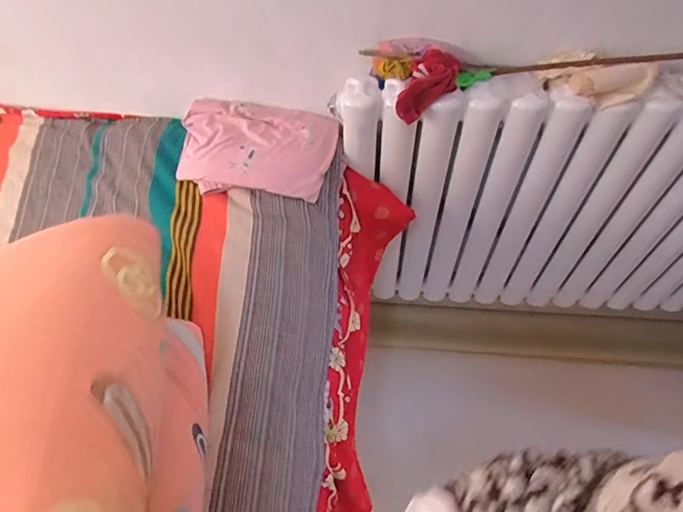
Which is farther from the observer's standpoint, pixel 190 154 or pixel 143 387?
pixel 190 154

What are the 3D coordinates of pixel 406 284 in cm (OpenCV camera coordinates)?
(16.6, 7.4, 122.7)

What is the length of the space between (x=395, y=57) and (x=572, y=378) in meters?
1.078

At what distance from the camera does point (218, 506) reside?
1.915 feet

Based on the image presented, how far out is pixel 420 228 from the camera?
41.20 inches

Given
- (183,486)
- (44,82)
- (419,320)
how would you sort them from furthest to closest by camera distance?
(419,320) → (44,82) → (183,486)

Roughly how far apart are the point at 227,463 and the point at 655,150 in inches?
33.51

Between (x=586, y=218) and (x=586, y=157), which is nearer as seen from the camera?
(x=586, y=157)

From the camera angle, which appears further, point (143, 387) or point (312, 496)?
point (312, 496)

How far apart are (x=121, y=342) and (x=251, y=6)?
23.13 inches

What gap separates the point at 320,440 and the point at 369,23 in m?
0.659

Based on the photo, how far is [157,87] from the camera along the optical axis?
876mm

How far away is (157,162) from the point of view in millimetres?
848

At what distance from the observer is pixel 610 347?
4.356 feet

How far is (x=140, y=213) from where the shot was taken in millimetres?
805

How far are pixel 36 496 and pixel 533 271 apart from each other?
1.095 m

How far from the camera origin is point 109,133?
900mm

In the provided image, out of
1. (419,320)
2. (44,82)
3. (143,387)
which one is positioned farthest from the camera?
(419,320)

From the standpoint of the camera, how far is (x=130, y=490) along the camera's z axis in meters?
0.374

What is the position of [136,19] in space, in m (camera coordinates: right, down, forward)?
(-0.355, -0.409, 0.800)

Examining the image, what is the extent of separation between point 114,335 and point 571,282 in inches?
41.83

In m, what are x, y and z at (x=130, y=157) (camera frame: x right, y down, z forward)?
(-0.394, -0.184, 0.863)

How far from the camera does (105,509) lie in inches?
13.48
